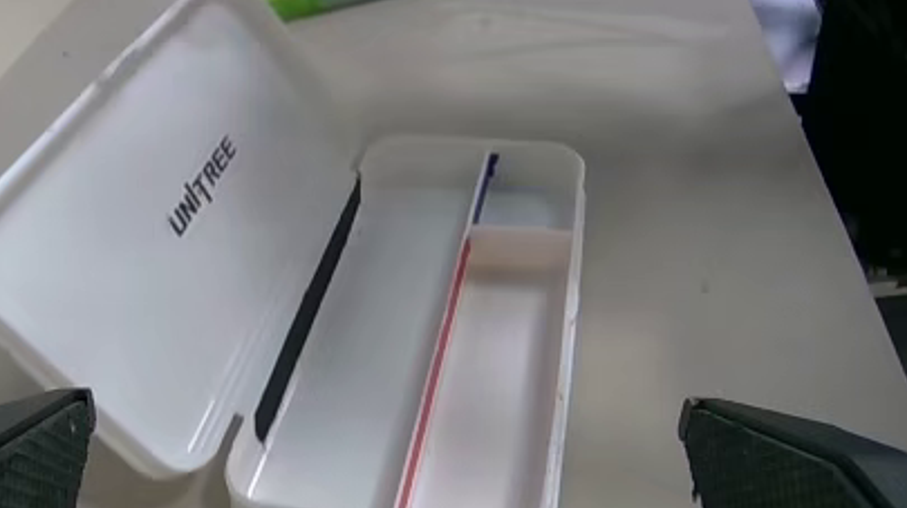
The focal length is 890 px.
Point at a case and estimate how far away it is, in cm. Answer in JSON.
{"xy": [200, 254], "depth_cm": 25.4}
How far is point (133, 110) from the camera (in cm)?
23.9
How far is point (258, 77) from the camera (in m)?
0.29
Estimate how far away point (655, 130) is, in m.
0.36
